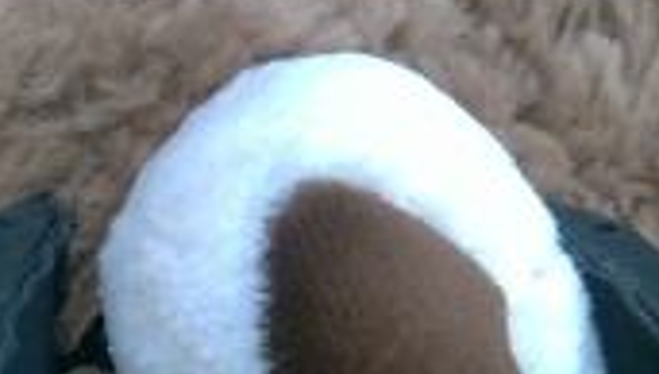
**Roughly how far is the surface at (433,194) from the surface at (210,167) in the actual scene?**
2.4 centimeters

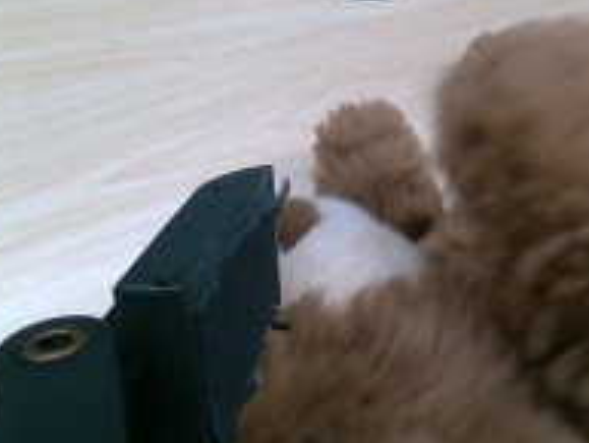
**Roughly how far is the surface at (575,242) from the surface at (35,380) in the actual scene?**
7.2 centimeters

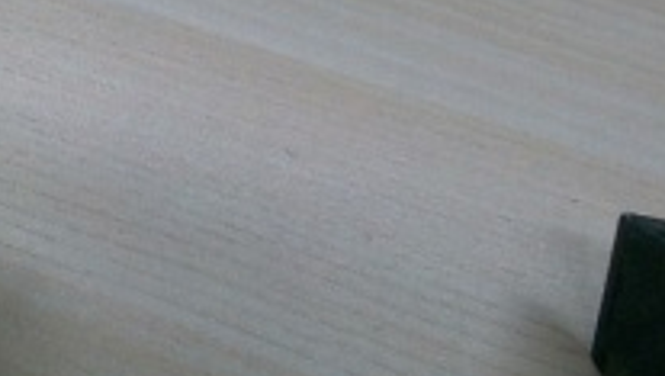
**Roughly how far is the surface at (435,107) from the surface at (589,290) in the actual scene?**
3.7 centimeters

